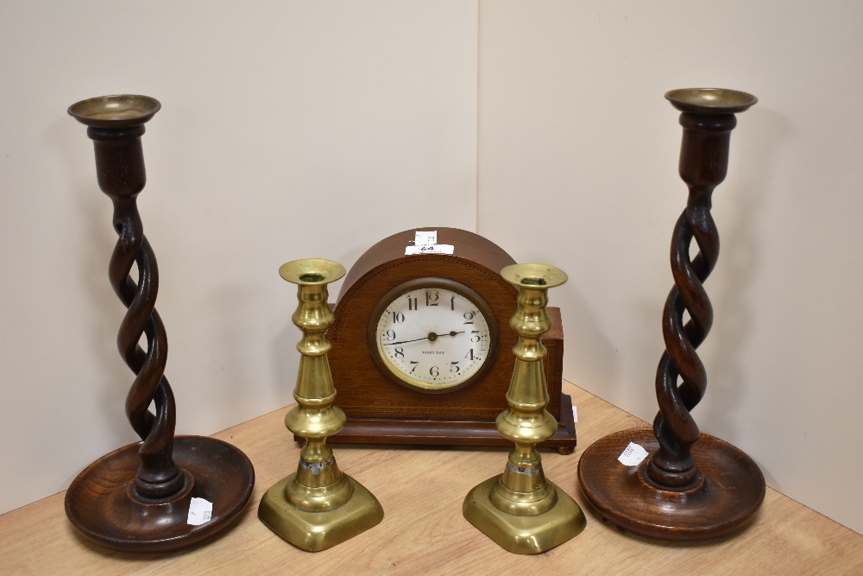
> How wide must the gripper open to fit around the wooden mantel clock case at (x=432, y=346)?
0.208 meters wide.
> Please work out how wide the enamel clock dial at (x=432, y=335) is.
Looks like 0.095 meters.
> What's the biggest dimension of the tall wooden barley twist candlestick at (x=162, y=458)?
I make the tall wooden barley twist candlestick at (x=162, y=458) about 0.303 meters.
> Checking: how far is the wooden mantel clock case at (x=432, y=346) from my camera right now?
Estimated at 0.969 meters.
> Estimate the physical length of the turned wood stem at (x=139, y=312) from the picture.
0.242 meters, roughly.
